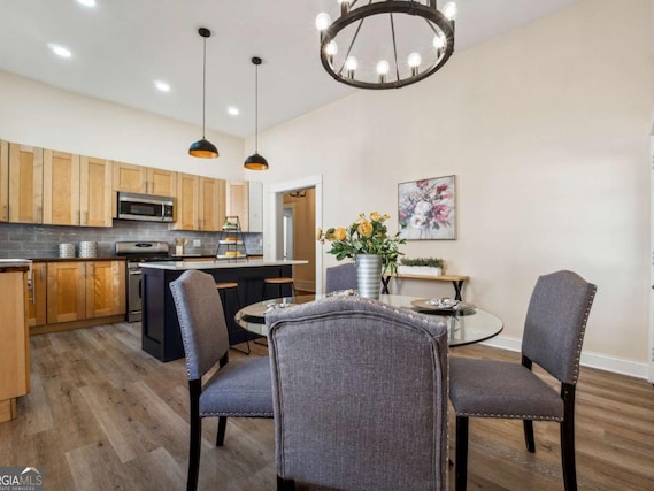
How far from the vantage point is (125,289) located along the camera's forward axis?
472cm

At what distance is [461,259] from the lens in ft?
11.9

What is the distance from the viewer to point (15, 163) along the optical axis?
13.3 ft

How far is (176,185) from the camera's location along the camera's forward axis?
551cm

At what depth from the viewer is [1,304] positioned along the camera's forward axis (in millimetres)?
2096

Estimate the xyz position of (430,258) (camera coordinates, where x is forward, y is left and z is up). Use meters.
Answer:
(3.86, -1.25, -0.15)

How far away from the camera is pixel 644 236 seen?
257 cm

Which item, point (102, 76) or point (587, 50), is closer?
point (587, 50)

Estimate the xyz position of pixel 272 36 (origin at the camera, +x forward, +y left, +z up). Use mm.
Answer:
(3493, 573, 2240)

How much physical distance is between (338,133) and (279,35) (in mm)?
1693

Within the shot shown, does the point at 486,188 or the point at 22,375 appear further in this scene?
the point at 486,188

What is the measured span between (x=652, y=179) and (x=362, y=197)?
298 centimetres

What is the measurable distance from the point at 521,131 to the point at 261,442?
3.51 metres

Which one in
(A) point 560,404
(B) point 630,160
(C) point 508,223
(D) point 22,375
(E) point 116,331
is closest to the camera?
(A) point 560,404

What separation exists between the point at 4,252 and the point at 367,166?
483 centimetres

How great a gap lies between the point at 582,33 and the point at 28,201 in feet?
20.7

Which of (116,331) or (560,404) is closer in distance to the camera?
(560,404)

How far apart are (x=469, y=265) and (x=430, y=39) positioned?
243 centimetres

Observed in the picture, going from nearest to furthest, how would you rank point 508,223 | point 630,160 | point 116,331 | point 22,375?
1. point 22,375
2. point 630,160
3. point 508,223
4. point 116,331

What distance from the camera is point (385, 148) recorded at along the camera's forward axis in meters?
4.34

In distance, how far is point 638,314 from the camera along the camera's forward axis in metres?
2.62

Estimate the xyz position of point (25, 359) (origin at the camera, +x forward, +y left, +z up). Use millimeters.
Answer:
(2196, 1969, -745)

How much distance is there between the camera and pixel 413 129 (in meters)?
4.05
